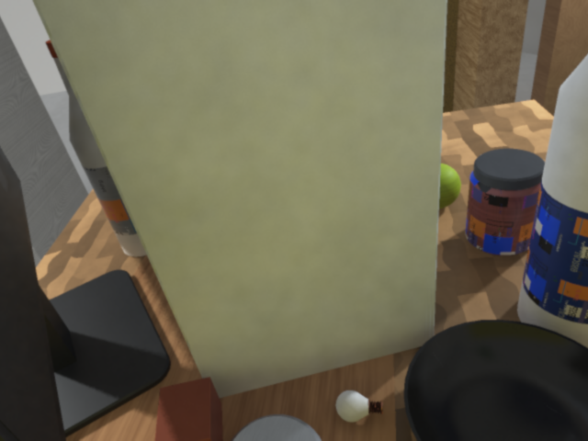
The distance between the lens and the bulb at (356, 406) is 38.3 centimeters.
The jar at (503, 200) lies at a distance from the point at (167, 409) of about 39.8 centimeters.
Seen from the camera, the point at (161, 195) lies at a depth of 30.0 centimeters.
